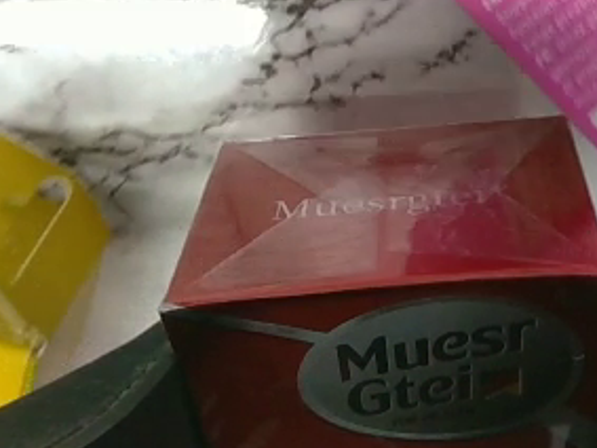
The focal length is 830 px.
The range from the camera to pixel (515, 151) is 121 millimeters.
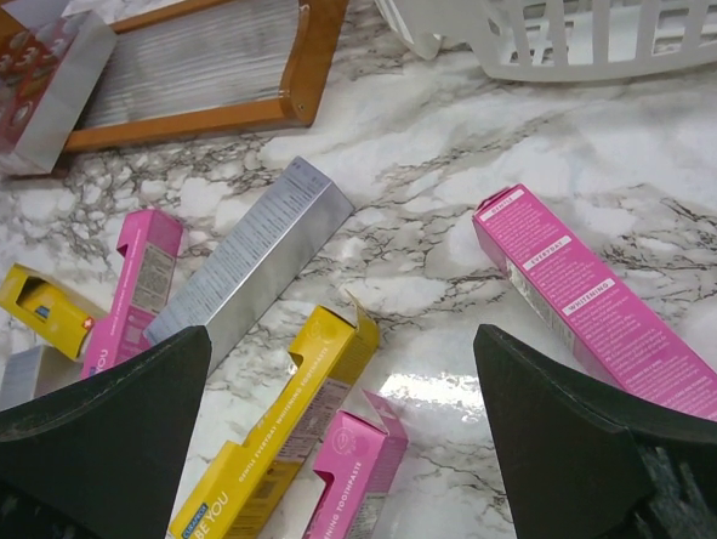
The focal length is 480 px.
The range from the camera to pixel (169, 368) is 118 millimeters.
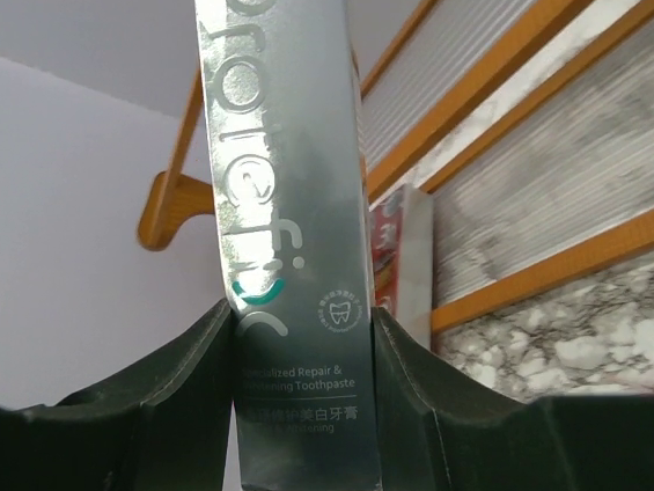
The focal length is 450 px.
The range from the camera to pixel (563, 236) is 350 millimeters.
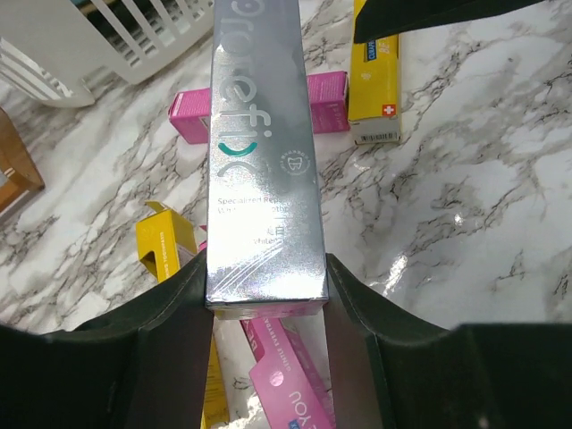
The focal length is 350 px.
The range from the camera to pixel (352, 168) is 286 millimeters.
